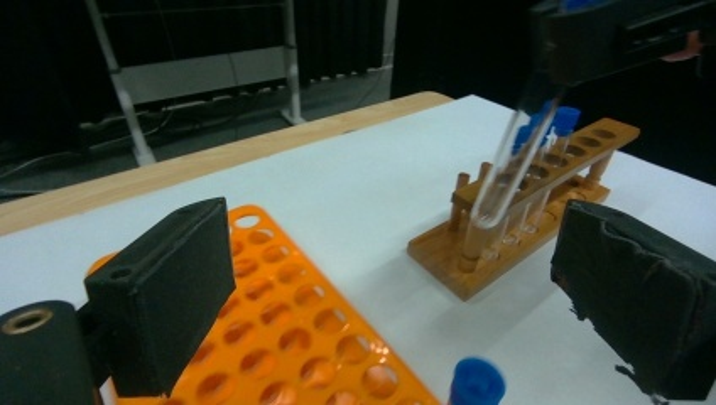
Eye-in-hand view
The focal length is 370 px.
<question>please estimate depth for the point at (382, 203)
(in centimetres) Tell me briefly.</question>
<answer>That's 38.5 cm.</answer>
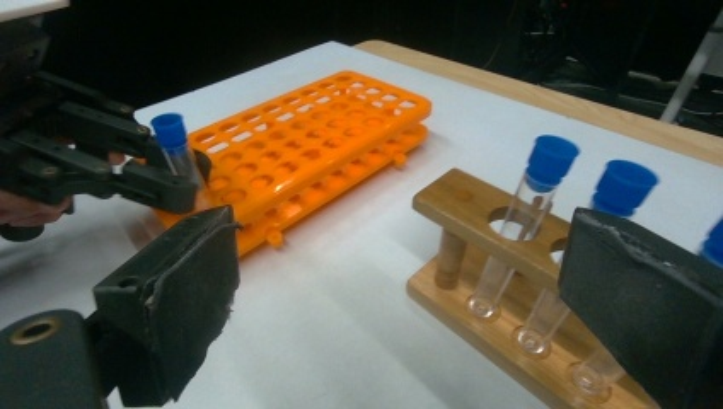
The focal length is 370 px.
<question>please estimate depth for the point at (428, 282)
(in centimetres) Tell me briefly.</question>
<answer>That's 23.1 cm.</answer>
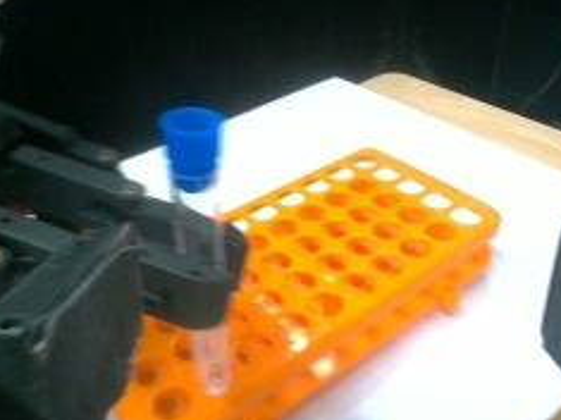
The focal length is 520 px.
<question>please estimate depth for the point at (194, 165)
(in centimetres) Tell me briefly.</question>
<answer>That's 14.9 cm.</answer>
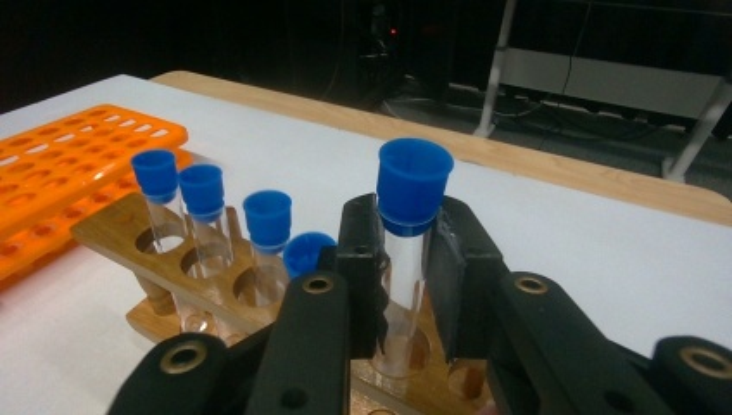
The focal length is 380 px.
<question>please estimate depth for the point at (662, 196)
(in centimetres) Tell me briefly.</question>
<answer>That's 37.3 cm.</answer>
